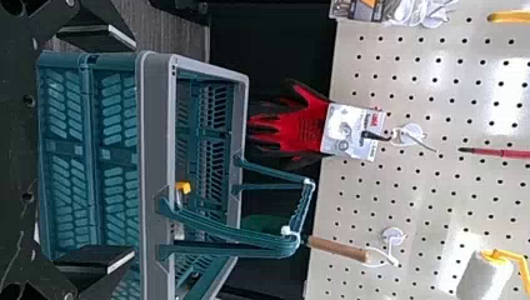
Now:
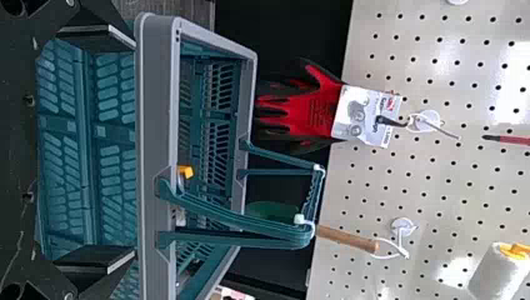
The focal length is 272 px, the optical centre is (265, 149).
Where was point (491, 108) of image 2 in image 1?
[469, 121]
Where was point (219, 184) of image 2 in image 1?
[216, 199]
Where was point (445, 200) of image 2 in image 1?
[432, 209]
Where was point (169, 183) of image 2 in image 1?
[168, 200]
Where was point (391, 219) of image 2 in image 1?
[382, 229]
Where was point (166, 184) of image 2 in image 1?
[165, 201]
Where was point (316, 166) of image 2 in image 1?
[306, 180]
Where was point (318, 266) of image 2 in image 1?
[314, 277]
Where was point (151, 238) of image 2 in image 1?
[152, 252]
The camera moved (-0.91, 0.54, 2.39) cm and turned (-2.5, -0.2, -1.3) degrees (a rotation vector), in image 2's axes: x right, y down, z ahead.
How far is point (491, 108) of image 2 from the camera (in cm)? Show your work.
Same point in image 1: (469, 121)
Lens distortion: small
With the camera's turn undone = (469, 121) rotated by (2.5, 0.2, 1.3) degrees = (472, 114)
Parallax in x = 472 − 491 = -19 px
Pixels from centre = 472 − 265 = 207 px
Depth = (focal length × move right − pixels from centre × move ahead) / parallax = (272 × (-0.91) − 207 × 2.39) / (-19) = (-247.52 − 494.73) / (-19) = -742.25 / (-19) = 39.1 cm
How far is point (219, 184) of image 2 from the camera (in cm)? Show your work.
Same point in image 1: (216, 199)
Lens distortion: small
With the camera's turn undone = (216, 199) rotated by (2.5, 0.2, 1.3) degrees = (216, 186)
Parallax in x = 216 − 219 = -3 px, too small to triangulate
Depth ≈ 42.2 cm
